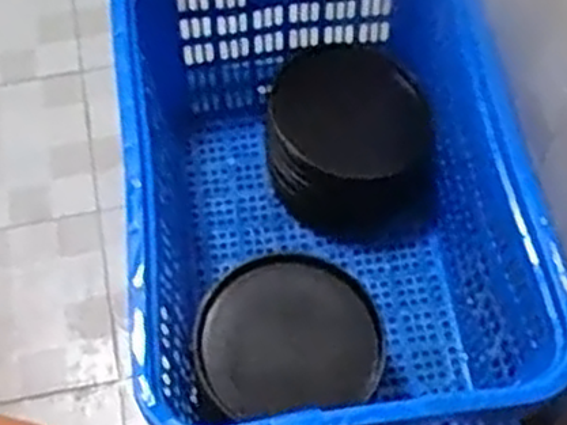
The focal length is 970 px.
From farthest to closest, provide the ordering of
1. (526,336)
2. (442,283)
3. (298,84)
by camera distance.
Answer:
1. (298,84)
2. (442,283)
3. (526,336)

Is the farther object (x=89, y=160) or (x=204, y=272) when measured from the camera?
(x=89, y=160)

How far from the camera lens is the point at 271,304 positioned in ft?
3.998

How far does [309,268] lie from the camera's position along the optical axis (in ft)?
4.062

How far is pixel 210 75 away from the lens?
1.388 m

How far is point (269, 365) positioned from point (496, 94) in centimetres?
43.5

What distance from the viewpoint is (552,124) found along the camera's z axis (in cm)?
110.2

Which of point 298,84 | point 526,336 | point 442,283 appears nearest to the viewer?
point 526,336

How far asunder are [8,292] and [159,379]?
1.855ft

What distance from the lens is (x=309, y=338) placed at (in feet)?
3.951

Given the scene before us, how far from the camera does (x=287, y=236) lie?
4.545 ft

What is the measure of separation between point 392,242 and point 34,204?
596 millimetres

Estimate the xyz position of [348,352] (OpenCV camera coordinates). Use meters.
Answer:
(0.080, 0.171, 1.195)

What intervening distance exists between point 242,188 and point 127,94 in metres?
0.391

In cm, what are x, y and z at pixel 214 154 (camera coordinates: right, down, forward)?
(-10.5, -8.8, 145.5)

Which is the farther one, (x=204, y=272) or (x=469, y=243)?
(x=204, y=272)

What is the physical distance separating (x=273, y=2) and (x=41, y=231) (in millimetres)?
547

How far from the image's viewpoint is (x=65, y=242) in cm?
153.1

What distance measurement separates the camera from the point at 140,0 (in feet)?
4.015

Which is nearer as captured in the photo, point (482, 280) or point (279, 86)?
point (482, 280)

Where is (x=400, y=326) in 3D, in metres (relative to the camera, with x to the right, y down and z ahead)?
(0.160, 0.155, 1.331)

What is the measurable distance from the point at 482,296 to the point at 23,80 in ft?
2.878

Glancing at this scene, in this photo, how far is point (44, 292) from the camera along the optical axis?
4.900 ft
